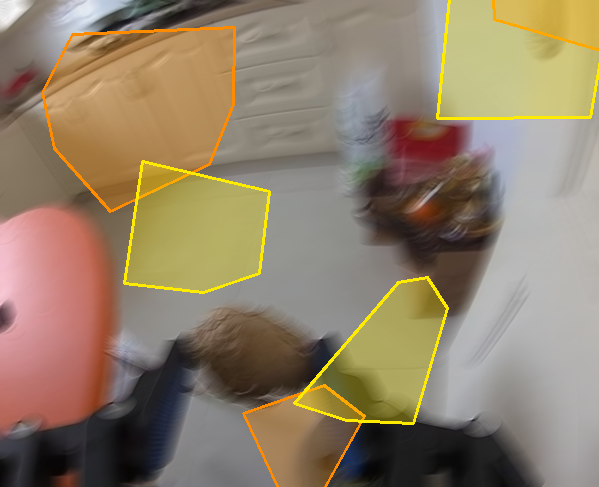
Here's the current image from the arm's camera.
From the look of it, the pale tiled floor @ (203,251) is 126.4 cm from the camera.
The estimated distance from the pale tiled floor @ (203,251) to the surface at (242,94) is 67.4 cm.
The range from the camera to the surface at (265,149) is 146.5 cm.
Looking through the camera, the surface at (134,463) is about 5.5 cm away.
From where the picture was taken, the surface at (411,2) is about 90.1 cm away.
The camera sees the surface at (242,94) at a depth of 126.0 cm.
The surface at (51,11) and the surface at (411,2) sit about 209.4 cm from each other.
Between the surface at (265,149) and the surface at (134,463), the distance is 149.5 cm.
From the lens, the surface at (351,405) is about 7.8 cm away.
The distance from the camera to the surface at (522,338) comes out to 34.5 cm.
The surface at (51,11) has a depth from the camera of 124.9 cm.
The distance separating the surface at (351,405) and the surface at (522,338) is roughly 39.6 cm.
